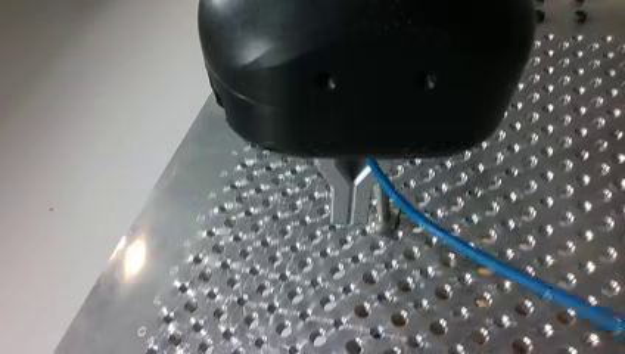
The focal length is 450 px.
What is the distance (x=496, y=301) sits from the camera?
0.777ft

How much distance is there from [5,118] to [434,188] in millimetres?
580

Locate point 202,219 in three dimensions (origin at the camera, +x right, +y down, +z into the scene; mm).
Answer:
(-78, 19, 305)

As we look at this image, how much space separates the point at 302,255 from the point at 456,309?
9.3 centimetres

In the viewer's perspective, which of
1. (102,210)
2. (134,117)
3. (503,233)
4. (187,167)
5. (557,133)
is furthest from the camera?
(134,117)

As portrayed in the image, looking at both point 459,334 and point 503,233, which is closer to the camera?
point 459,334

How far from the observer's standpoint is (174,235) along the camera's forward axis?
0.301 meters

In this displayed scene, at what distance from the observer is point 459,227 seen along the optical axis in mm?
266

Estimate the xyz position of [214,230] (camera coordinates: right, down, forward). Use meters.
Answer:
(-0.069, 0.027, 0.298)

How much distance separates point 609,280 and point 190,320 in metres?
0.229

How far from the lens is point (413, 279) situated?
0.252 metres

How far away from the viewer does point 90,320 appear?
0.897 feet

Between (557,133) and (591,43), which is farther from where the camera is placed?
(591,43)

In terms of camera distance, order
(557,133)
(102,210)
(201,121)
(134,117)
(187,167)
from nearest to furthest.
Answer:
(557,133) < (187,167) < (201,121) < (102,210) < (134,117)

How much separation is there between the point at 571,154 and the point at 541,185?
0.104 ft

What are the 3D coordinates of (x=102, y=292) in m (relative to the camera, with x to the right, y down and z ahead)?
(-0.136, 0.064, 0.284)

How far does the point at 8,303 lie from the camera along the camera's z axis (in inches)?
16.07

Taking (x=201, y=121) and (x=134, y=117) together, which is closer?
(x=201, y=121)

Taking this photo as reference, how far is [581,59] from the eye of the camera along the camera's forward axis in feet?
1.083

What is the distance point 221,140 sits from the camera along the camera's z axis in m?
0.348

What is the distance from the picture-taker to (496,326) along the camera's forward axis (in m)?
0.229

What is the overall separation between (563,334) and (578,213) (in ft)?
0.244

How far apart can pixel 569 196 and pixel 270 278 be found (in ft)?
0.602
